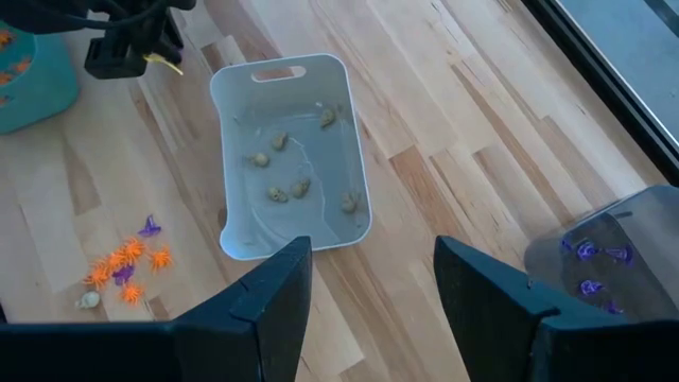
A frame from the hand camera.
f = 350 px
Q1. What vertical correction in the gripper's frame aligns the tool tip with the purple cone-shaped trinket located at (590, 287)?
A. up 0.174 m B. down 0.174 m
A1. B

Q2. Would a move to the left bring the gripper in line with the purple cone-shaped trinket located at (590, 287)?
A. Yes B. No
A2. B

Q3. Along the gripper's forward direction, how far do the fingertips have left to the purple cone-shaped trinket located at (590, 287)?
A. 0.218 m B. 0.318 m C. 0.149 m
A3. A

